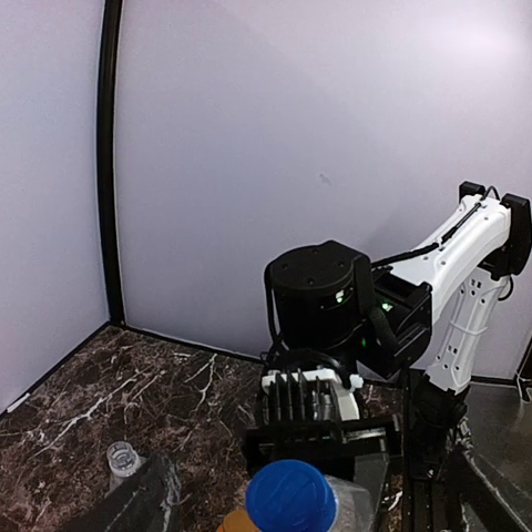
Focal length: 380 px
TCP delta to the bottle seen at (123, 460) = Left 0.179 m, down 0.207 m, forward 0.141 m.
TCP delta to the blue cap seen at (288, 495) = Left 0.008 m, down 0.031 m, forward 0.010 m.
